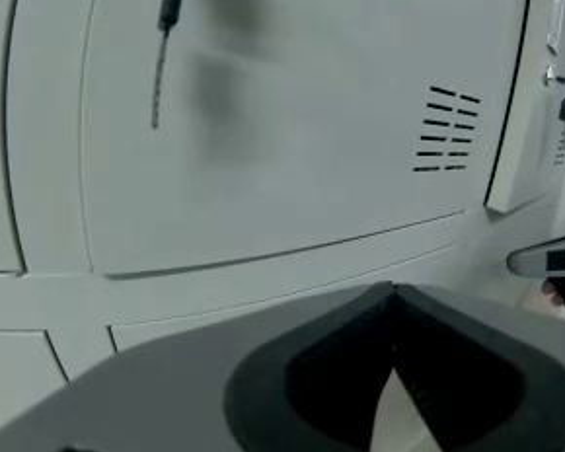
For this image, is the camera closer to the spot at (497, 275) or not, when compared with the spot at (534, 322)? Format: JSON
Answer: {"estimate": false}
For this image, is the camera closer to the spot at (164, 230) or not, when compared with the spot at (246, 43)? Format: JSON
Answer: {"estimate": false}
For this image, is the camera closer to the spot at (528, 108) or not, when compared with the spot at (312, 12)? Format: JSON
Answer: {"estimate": false}
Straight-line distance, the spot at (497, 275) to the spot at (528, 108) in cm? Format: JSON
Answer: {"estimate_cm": 24.0}
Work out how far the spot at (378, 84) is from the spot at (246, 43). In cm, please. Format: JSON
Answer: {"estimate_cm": 7.3}
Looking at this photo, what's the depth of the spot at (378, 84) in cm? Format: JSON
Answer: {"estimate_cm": 13.8}
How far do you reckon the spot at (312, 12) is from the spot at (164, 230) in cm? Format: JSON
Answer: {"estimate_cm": 11.5}
